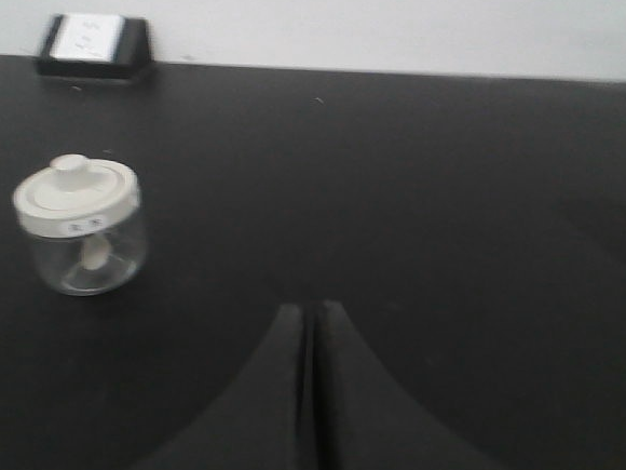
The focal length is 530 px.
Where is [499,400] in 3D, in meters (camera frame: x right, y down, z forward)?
(0.114, 0.101, 0.334)

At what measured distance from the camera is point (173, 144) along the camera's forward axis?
61.5 cm

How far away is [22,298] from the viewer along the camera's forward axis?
1.335 ft

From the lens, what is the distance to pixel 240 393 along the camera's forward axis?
3.19 inches

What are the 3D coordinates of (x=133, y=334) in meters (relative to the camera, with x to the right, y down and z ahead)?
(-0.126, 0.069, 0.377)

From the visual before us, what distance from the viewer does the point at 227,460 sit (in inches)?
2.46

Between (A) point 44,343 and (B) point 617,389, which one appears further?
(A) point 44,343

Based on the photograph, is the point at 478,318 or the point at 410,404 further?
the point at 478,318

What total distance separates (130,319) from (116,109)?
398mm

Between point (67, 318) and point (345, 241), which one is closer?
point (67, 318)

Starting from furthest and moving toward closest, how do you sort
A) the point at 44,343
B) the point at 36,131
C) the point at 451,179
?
the point at 36,131 → the point at 451,179 → the point at 44,343

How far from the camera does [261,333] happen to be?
37.6 centimetres

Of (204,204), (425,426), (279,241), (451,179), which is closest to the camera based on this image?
(425,426)

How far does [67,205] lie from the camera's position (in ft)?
1.184

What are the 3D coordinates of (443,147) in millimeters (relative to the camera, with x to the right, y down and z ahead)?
(151, -102, 616)

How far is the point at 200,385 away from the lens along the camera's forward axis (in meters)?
0.341

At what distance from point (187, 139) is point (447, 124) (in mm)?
320

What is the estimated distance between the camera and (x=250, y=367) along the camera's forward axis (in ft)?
0.284

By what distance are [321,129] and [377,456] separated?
0.607 meters

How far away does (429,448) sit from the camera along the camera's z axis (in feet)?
0.221

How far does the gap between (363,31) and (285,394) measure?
789 mm

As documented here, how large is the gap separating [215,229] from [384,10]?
0.478 metres

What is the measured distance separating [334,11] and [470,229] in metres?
0.454
